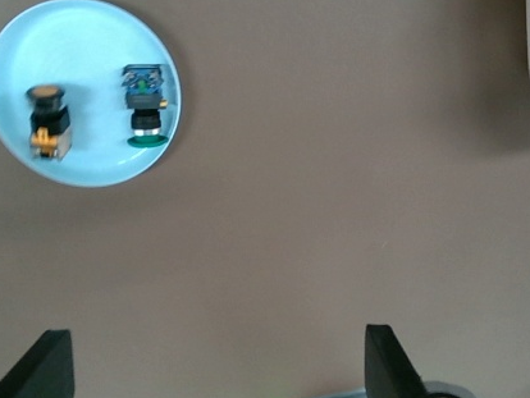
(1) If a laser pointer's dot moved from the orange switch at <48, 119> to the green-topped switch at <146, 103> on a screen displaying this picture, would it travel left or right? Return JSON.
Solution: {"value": "right"}
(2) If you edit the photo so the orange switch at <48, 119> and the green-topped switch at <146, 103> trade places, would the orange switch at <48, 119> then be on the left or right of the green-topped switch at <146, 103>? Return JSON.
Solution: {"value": "right"}
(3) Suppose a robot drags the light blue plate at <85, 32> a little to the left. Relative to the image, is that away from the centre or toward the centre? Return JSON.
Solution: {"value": "away from the centre"}
